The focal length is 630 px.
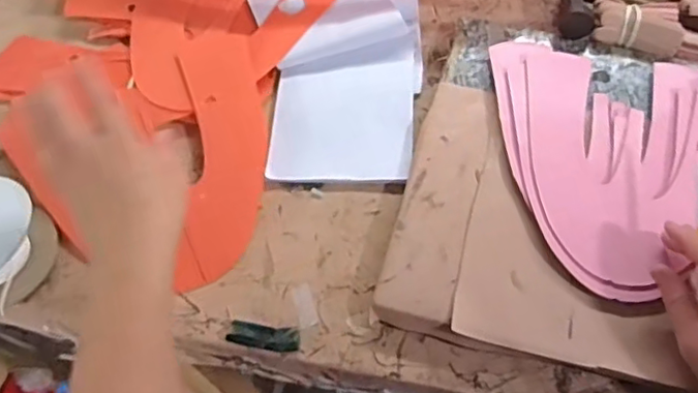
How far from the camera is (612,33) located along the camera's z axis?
55.5cm

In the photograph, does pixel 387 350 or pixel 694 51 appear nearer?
pixel 387 350

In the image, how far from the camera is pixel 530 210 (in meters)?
0.487

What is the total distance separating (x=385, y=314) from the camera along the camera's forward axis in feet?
1.564

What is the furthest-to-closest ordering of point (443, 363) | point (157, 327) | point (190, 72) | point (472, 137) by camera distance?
point (190, 72) → point (472, 137) → point (443, 363) → point (157, 327)

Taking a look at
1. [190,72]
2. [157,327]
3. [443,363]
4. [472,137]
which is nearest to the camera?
[157,327]

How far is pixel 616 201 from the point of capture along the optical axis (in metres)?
0.475

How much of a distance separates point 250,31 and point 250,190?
0.556ft

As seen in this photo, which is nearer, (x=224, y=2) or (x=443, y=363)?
(x=443, y=363)

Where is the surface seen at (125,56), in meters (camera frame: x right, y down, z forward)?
(-0.207, -0.135, 0.606)

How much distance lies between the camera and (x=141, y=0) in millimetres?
631

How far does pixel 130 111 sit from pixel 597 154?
40.6 cm

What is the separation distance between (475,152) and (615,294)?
0.513ft

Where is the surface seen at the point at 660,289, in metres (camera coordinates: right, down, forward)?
(0.220, 0.064, 0.429)

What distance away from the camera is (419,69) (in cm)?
58.2

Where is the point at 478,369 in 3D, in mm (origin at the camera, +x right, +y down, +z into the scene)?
(96, 123, 465)

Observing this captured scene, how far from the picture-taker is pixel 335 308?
49.6cm

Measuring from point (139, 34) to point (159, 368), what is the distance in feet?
1.099

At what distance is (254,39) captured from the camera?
1.960 ft

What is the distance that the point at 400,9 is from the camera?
22.84 inches

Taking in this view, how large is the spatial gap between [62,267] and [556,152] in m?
0.405

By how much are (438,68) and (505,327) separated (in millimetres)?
257

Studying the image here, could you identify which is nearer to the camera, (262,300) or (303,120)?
(262,300)
